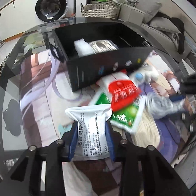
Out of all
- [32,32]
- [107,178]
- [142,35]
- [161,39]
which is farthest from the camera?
[32,32]

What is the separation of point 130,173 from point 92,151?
2.83 inches

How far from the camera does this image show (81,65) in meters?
0.11

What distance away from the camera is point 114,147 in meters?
0.07

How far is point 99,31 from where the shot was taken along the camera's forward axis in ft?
0.60

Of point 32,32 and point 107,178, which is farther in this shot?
point 32,32

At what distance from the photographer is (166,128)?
0.500 feet

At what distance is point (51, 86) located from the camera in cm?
15.6

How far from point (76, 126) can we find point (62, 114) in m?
0.04

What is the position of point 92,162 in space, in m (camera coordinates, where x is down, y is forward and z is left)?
(0.096, 0.113, 0.007)

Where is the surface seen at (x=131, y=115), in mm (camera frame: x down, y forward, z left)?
(27, 135, -52)

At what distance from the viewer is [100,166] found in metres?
0.11

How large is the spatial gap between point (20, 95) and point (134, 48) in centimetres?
22.7

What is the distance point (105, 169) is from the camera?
11.1cm

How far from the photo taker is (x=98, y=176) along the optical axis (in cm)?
10.4

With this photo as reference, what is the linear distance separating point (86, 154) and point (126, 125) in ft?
0.23

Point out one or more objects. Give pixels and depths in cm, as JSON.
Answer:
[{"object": "red-and-white packet", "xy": [124, 93], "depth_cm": 13.0}, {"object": "white printed pouch", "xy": [91, 128], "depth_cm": 11.9}, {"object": "green packet", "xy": [122, 114], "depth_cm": 13.6}, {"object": "black box", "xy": [105, 66], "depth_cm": 13.4}, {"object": "white sachet", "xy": [91, 120], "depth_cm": 12.5}]

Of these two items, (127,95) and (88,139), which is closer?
(88,139)
